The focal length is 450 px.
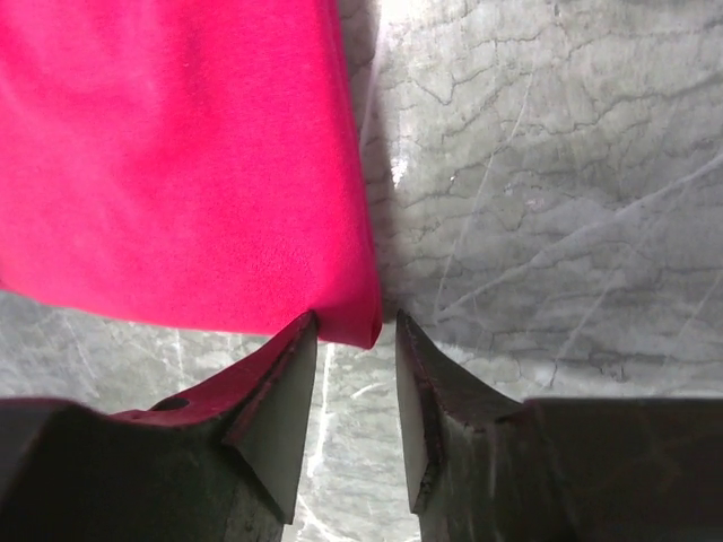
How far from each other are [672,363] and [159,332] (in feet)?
0.672

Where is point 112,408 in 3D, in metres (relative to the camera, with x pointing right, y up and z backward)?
(-0.164, -0.089, -0.279)

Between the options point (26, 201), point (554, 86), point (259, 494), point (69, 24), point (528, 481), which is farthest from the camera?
point (26, 201)

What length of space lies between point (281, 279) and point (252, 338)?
0.053 meters

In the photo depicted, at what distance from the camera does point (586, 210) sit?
11.0cm

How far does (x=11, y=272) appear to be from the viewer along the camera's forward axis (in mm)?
193

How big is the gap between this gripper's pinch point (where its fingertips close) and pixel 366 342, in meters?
0.008

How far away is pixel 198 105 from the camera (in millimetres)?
120

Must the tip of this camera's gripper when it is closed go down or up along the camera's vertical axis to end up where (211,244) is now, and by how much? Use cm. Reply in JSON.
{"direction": "up", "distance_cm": 2.6}

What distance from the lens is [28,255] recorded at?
18.4 centimetres

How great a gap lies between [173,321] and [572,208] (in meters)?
0.149

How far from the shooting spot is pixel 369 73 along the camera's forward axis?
0.112m

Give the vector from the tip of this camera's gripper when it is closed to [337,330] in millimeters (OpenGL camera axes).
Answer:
(-6, -2, -1)

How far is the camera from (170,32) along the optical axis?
0.111 metres

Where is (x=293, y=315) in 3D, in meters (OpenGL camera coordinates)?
(-0.026, -0.016, -0.152)

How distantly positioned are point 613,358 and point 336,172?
0.315ft

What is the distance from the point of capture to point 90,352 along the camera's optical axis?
0.251m

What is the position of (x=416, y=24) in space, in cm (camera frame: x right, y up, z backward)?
(1.1, 5.7, -10.2)

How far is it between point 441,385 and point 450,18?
8.0 cm

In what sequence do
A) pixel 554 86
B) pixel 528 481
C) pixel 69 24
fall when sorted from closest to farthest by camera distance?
pixel 528 481 → pixel 554 86 → pixel 69 24

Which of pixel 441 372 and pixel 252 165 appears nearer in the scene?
pixel 441 372

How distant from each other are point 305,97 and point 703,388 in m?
0.134

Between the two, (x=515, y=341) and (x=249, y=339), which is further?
(x=249, y=339)

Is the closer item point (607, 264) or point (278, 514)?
point (278, 514)

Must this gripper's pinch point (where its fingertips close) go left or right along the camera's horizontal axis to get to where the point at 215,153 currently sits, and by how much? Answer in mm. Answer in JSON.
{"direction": "left", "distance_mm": 40}

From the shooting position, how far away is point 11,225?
180 mm

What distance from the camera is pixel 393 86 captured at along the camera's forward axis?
0.112m
